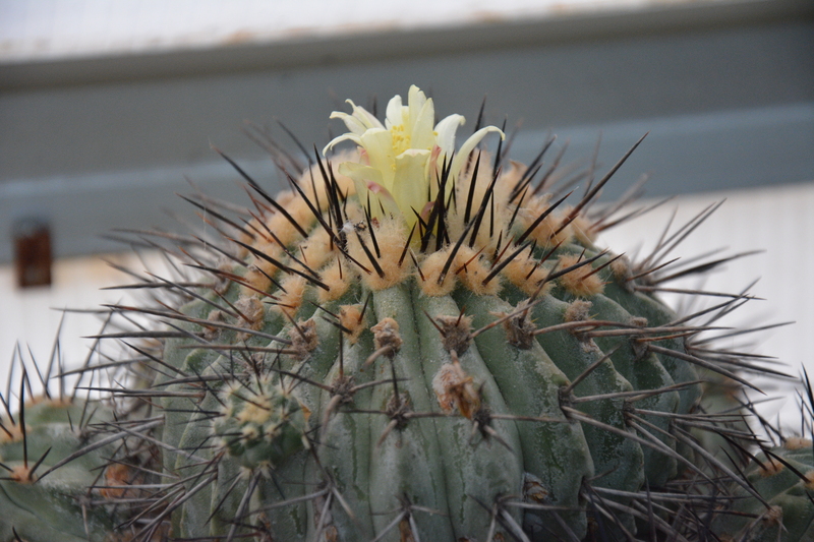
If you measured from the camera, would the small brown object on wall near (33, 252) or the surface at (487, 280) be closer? The surface at (487, 280)
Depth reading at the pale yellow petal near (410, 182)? 23.9 centimetres
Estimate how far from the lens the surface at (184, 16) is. 48.9 centimetres
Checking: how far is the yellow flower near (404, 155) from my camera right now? 23.3 centimetres
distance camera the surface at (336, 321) 22.7 centimetres
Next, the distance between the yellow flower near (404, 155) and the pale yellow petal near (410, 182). 0.8 centimetres
